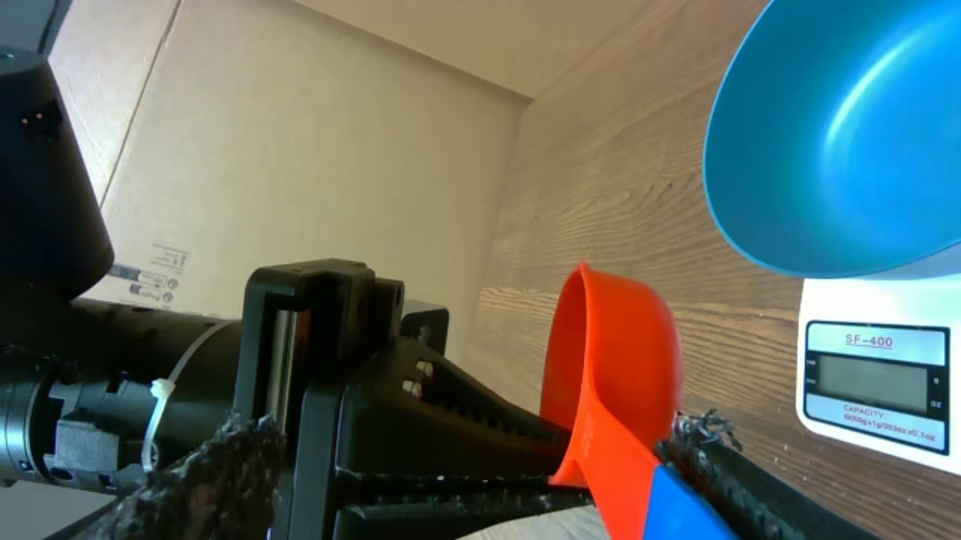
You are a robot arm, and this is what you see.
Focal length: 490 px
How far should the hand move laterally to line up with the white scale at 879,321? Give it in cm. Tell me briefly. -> Measured left/right from the fingertips, the white scale at 879,321 sits 20.3 centimetres right.
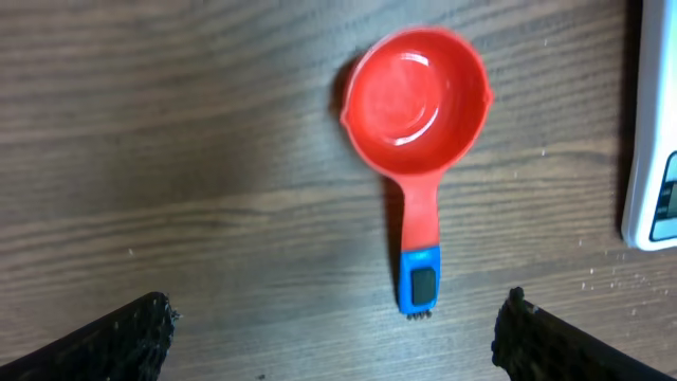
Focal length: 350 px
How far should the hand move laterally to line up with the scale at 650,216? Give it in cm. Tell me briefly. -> Measured left/right from the fingertips, the scale at 650,216 sits 17.4 centimetres right.
